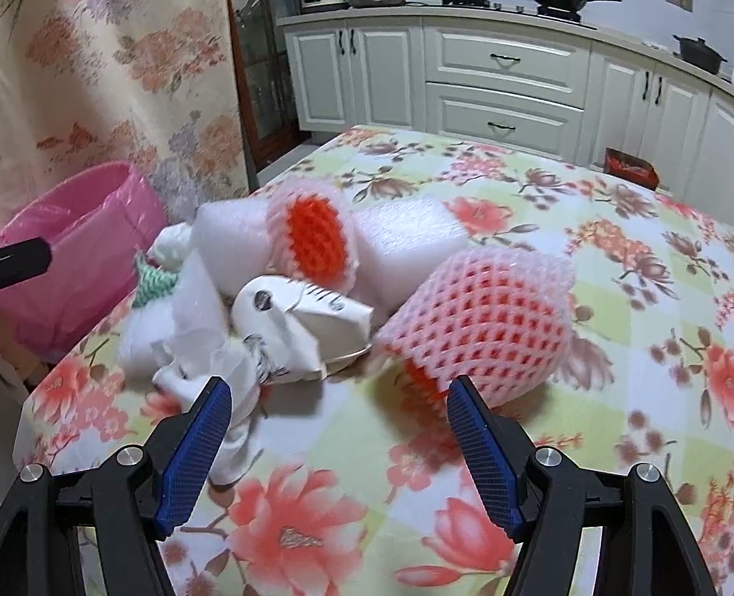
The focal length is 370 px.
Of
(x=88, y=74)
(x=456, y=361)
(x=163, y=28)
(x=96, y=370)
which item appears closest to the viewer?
(x=456, y=361)

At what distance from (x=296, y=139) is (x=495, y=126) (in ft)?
3.934

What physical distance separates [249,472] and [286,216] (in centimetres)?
15.7

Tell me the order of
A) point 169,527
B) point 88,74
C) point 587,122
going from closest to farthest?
point 169,527 < point 88,74 < point 587,122

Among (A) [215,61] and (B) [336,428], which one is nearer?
(B) [336,428]

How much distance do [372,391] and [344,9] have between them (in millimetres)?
2062

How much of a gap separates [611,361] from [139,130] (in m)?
0.643

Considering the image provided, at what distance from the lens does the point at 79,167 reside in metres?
0.390

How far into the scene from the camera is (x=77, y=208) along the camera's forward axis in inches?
15.53

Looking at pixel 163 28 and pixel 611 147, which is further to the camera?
pixel 611 147

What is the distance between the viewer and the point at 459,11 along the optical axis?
3.828 ft

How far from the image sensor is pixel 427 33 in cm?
130.8

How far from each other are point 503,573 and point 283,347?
172mm

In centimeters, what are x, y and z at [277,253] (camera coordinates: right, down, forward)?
(-5.8, -2.9, 23.4)

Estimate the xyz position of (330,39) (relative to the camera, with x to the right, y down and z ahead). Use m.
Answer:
(-0.158, -1.284, 1.498)

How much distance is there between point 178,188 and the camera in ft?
1.839

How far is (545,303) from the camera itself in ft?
0.569

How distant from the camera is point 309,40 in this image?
5.052 feet

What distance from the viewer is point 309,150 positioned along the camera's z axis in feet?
6.599

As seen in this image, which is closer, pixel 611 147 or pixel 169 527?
pixel 169 527

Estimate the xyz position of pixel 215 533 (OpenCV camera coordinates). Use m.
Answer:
(-0.080, 0.129, 0.158)

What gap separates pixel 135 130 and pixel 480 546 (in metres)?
0.622

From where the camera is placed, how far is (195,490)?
7.8 centimetres
